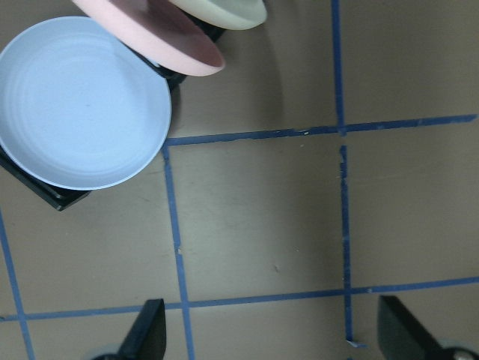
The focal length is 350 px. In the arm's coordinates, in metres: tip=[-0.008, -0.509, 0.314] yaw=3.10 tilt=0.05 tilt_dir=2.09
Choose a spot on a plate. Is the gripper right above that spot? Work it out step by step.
Plate: pixel (85, 110)
Going straight down, the gripper lands at: (245, 186)
Offset right in the image ≈ -0.199 m
Offset up in the image ≈ 0.106 m
Image right, in the arm's axes = (cos(yaw), sin(yaw)) = (cos(3.10), sin(3.10)) = (-0.999, 0.042)
Image up, in the arm's axes = (-sin(yaw), cos(yaw)) = (-0.042, -0.999)
Move = offset right * image right + offset up * image up = -0.199 * (-0.999, 0.042) + 0.106 * (-0.042, -0.999) = (0.194, -0.114) m
Goal = tip + move = (-0.008, -0.509) + (0.194, -0.114) = (0.186, -0.623) m
Length of the move = sqrt(0.194^2 + (-0.114)^2) = 0.225 m
Lined up (within 0.02 m)? 0.225 >= 0.02, so no
